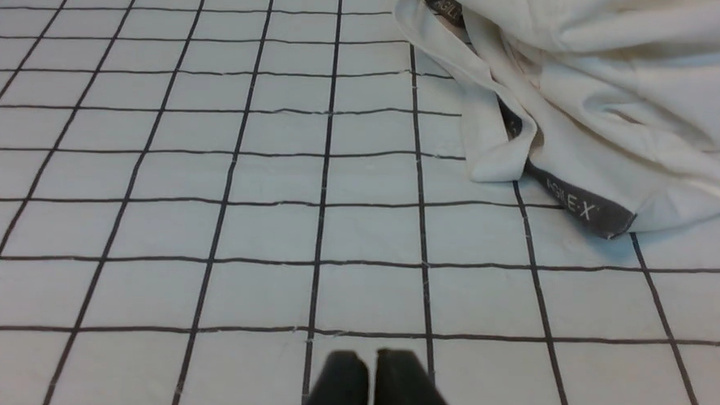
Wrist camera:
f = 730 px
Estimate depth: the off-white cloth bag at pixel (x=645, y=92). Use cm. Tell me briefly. Looks like 35.7 cm.
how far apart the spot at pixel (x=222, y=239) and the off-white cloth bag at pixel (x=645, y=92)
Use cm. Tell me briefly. About 21.4 cm apart.
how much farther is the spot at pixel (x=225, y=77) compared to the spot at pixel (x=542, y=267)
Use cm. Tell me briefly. The spot at pixel (x=225, y=77) is 11.8 cm farther back.
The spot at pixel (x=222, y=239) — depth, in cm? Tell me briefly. I'd estimate 33.7 cm.
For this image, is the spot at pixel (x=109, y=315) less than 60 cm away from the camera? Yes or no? Yes.
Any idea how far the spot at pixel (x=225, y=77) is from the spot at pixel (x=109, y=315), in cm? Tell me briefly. Looks like 18.6 cm.
